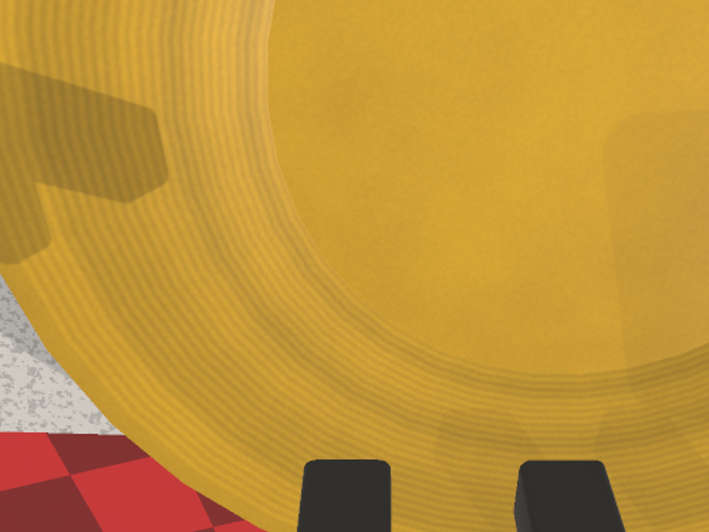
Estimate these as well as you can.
Q: From where this photo was taken, how far away is the spot at pixel (175, 53)? Reply in plain English.
A: Roughly 115 mm from the viewpoint.
Q: What's the 3D distance the plate seen at (499, 206) to the spot at pixel (698, 224)? Reply in plain English.
A: Estimated: 35 mm.
Q: What's the depth to the plate seen at (499, 206)? Reply in plain English.
A: Somewhere near 134 mm.
Q: If I drew a straight line from the spot at pixel (175, 53) to the spot at pixel (469, 165), how long would it be? Reply in plain English.
A: I get 48 mm.
Q: Compute the depth of the spot at pixel (412, 37) in camera coordinates. Reply in plain English.
A: Around 120 mm.
